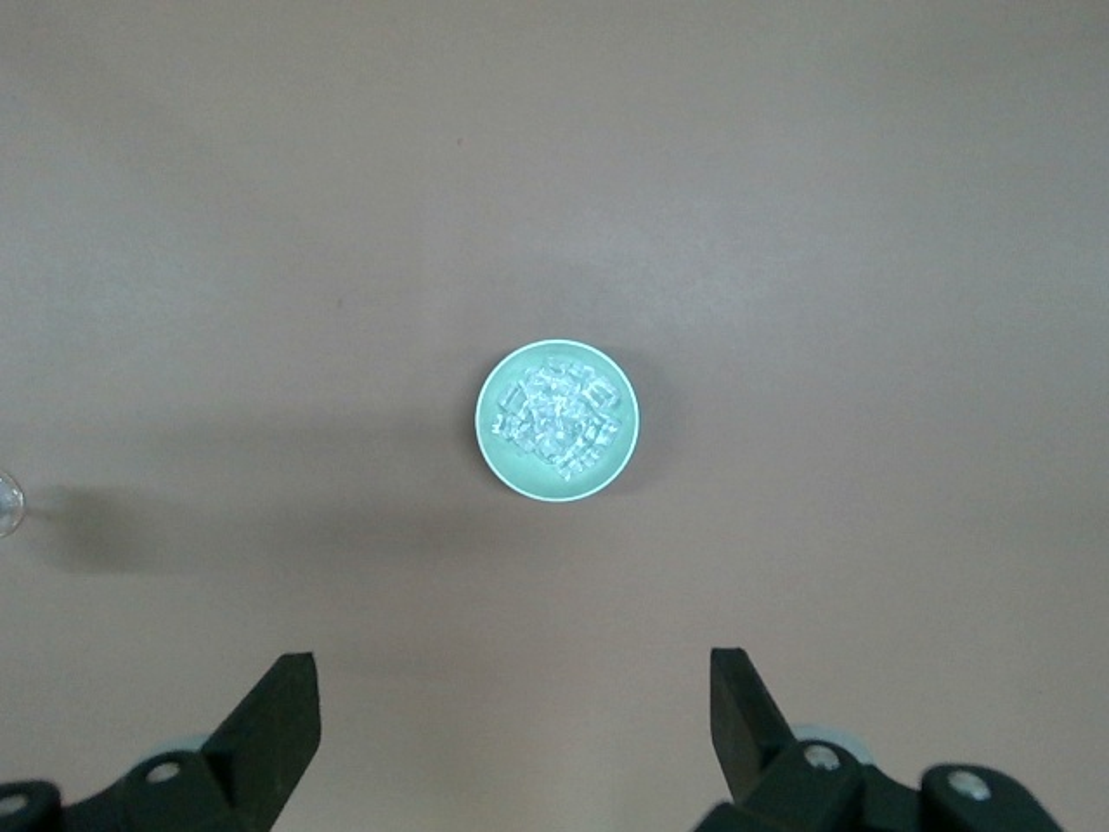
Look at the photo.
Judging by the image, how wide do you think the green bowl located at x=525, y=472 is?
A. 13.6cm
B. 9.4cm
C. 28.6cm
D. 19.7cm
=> A
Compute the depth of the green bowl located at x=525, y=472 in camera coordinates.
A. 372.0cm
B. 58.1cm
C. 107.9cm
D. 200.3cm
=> B
